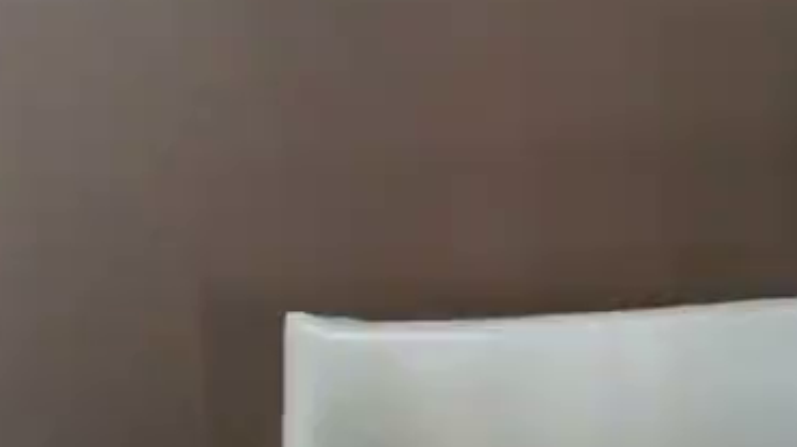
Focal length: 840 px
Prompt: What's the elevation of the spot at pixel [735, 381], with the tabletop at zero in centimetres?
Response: 3.1 centimeters

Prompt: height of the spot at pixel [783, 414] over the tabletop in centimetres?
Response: 3.1 centimeters

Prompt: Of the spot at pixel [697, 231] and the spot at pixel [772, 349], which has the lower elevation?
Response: the spot at pixel [697, 231]

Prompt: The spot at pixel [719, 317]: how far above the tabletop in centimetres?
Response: 3.0 centimeters

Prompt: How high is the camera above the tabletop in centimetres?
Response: 18.6 centimeters

